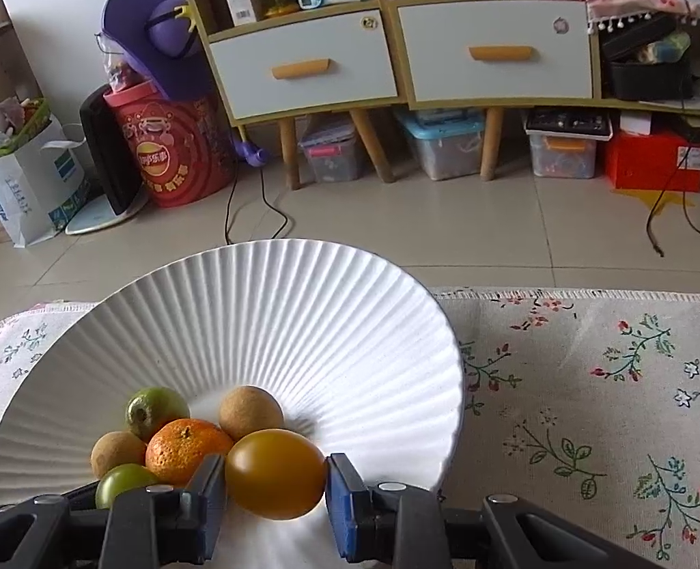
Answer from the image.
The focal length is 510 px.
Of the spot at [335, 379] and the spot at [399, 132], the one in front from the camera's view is the spot at [335, 379].
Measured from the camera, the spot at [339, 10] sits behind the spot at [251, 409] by 0.67 meters.
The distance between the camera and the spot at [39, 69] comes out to 1.31 meters.
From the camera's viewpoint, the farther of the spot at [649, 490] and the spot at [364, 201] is the spot at [364, 201].
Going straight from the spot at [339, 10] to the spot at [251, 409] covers 0.88 meters.
